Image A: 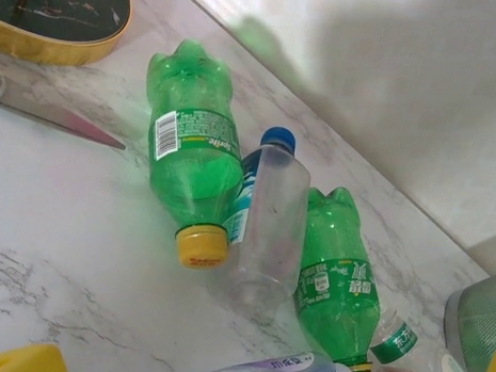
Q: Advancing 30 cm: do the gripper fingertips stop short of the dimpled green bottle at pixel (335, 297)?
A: no
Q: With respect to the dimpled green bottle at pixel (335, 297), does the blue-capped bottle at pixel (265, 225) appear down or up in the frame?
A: up
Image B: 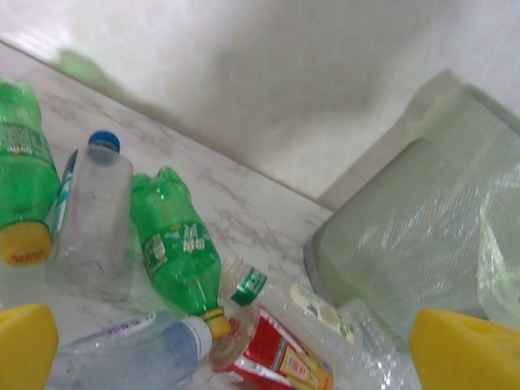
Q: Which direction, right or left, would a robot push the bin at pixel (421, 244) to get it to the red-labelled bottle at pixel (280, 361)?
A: left
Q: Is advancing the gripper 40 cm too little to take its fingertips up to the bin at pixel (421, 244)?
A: no
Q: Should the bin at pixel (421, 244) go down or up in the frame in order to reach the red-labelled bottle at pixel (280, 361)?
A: down
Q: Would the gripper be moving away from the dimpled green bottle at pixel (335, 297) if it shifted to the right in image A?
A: no
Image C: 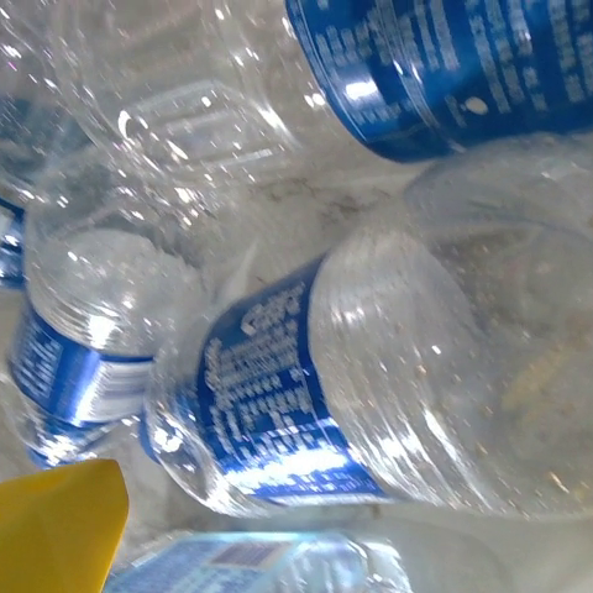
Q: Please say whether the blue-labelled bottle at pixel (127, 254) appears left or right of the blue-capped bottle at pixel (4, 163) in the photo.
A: right
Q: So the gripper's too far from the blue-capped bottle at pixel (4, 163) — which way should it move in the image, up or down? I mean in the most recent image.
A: up
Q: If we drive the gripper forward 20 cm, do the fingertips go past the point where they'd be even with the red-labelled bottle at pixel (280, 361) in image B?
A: yes
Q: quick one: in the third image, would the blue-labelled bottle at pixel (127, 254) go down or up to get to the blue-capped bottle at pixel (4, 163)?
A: up
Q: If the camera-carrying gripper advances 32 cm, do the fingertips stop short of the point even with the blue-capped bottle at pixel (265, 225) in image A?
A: no
